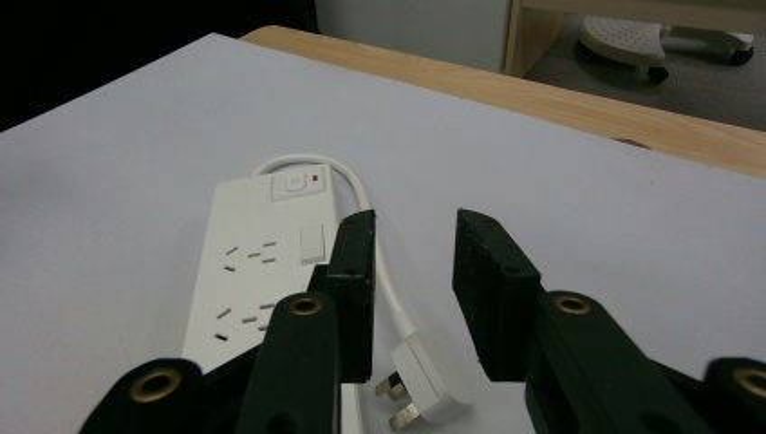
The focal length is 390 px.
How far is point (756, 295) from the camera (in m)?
0.211
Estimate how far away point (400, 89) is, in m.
0.399
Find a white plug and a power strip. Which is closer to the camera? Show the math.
White plug: at (429, 378), depth ≈ 16.4 cm
Power strip: at (271, 223), depth ≈ 25.1 cm
Compare the depths: 16.4 < 25.1
Closer to the camera: white plug
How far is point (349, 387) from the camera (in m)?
0.174
